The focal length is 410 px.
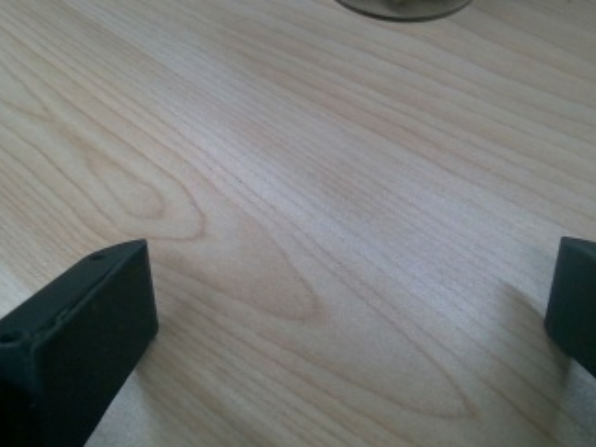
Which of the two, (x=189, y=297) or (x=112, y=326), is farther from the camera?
(x=189, y=297)

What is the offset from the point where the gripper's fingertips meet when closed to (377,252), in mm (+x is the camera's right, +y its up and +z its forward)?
(13, -3, 15)

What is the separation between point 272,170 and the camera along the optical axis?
5.56 inches

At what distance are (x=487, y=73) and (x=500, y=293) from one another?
0.304 feet

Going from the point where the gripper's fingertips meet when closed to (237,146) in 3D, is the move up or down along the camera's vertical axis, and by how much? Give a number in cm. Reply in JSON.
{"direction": "up", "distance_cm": 3.4}

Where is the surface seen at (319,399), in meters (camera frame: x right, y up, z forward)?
(0.006, -0.047, 0.108)

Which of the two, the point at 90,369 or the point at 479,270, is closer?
the point at 90,369

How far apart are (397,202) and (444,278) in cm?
2.9

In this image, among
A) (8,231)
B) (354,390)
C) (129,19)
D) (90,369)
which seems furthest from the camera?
(129,19)

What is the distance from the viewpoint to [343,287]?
0.400 feet

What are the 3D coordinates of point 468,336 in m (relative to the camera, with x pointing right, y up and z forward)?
(0.049, -0.032, 0.115)

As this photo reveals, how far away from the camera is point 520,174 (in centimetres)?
13.9

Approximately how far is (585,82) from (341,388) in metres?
0.153

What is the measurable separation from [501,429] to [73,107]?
17.8 centimetres

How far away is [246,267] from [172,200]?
36 mm

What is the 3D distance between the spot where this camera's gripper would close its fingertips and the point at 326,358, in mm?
32

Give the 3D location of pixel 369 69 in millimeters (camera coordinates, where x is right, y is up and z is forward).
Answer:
(29, 62, 163)

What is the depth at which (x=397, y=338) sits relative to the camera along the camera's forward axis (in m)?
0.115

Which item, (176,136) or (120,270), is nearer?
(120,270)

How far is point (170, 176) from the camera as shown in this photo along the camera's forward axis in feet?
0.463

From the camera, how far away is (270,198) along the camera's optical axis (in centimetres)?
13.6

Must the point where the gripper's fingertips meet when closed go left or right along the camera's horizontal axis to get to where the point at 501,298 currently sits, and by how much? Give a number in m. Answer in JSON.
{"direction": "right", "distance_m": 0.049}

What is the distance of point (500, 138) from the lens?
14.6 centimetres

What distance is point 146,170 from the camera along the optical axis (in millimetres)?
142

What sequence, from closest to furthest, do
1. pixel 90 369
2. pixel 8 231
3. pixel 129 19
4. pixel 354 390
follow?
1. pixel 90 369
2. pixel 354 390
3. pixel 8 231
4. pixel 129 19

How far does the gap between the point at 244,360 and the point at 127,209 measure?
6.4cm

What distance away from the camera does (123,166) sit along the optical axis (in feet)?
0.470
